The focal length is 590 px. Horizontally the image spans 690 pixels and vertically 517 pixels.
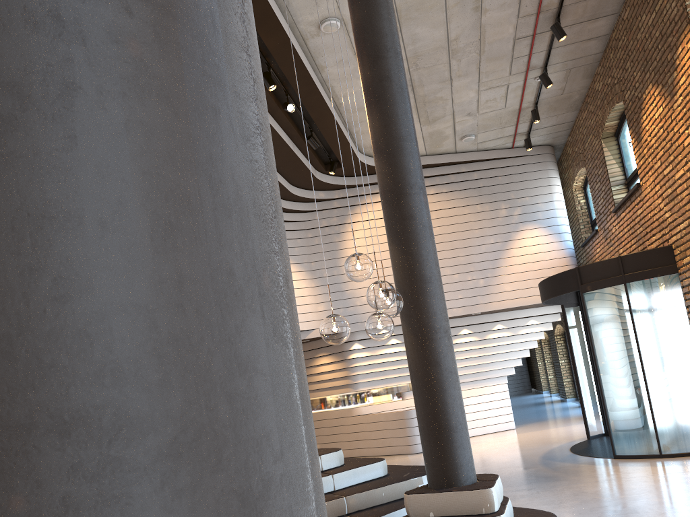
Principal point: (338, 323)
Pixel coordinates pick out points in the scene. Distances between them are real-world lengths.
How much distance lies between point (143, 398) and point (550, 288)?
9.67 m

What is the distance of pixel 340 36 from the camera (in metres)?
7.85

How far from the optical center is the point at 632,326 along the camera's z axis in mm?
8120

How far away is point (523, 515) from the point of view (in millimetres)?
4683

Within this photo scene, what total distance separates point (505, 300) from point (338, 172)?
443cm

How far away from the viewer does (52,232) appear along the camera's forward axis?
24 cm

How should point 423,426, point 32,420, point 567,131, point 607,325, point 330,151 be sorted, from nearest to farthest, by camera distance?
point 32,420 < point 423,426 < point 607,325 < point 330,151 < point 567,131

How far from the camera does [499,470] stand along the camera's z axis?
8.82 meters

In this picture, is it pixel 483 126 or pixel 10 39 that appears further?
pixel 483 126

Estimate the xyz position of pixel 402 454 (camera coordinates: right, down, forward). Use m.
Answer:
(1.35, 2.75, 12.44)

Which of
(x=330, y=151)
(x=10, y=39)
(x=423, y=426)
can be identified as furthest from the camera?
(x=330, y=151)

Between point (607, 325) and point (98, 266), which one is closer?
point (98, 266)

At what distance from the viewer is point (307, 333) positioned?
12.5 metres

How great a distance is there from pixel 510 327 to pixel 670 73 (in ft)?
23.9

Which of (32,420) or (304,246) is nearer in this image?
(32,420)

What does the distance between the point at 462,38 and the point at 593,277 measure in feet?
12.6

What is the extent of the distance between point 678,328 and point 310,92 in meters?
6.11

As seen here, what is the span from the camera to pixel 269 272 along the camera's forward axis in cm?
34

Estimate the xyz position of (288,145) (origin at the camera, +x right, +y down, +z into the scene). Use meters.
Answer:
(-0.85, -3.02, 10.13)

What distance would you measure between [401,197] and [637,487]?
172 inches

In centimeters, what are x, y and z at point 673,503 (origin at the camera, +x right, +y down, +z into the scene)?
(320, 172, 567)

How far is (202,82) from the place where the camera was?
0.31 metres

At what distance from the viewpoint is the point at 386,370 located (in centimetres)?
1378
